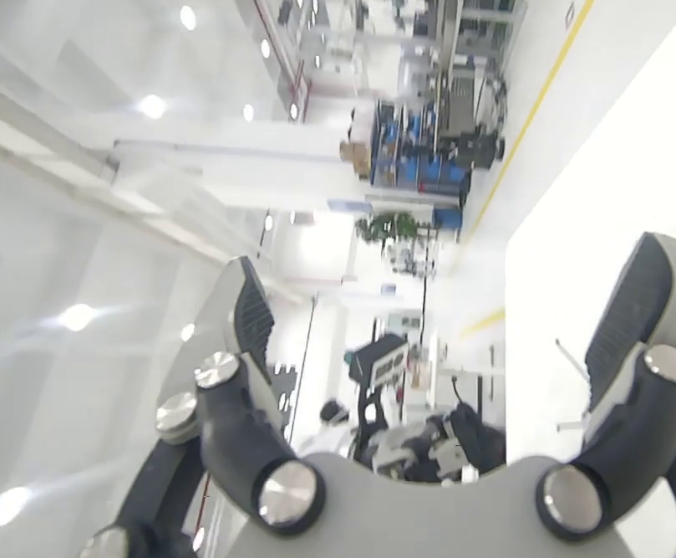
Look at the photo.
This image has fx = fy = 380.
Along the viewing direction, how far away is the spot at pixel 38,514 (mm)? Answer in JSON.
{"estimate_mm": 5057}
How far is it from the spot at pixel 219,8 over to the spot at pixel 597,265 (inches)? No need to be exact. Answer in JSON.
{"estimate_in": 282}
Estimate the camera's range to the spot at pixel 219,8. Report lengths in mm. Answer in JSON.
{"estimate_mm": 5859}
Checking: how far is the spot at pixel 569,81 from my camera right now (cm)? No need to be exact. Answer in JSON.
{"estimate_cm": 188}
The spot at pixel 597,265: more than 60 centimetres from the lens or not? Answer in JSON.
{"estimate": false}
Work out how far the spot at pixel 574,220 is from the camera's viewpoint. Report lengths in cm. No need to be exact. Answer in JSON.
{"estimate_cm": 47}
